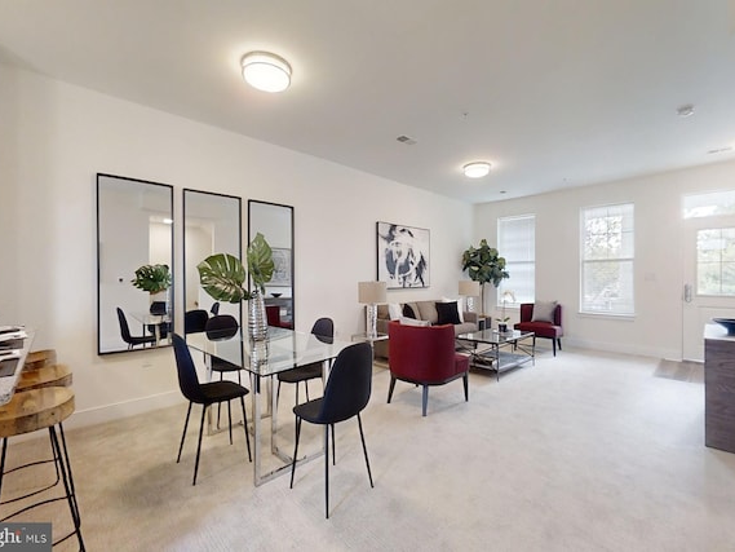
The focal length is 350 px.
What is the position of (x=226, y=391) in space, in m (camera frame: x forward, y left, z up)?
(2.43, 0.95, -0.78)

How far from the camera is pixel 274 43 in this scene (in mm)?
2463

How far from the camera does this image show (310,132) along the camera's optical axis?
155 inches

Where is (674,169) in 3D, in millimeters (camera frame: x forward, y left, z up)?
(5235, -4663, 1603)

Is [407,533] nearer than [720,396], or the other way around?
[407,533]

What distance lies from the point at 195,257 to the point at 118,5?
2.09 meters

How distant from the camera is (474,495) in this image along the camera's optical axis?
81.8 inches

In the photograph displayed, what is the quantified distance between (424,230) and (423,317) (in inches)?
65.0

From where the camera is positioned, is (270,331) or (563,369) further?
(563,369)

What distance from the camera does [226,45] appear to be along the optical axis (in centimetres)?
249

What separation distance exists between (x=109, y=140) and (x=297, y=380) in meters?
2.71

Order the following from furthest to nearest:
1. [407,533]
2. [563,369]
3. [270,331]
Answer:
[563,369]
[270,331]
[407,533]

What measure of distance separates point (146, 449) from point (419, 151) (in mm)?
4143

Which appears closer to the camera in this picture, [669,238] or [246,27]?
[246,27]

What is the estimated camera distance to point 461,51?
8.25 feet

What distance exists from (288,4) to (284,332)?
8.11 ft

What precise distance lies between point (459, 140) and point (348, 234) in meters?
2.00

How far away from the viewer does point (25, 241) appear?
2.84 m

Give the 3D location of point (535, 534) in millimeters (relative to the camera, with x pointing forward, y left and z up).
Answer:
(1767, -852, -1308)

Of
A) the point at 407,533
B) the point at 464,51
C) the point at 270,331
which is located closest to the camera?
the point at 407,533

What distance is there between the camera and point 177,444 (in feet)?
9.01

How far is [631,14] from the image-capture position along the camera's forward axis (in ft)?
7.04

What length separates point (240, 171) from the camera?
4.04m
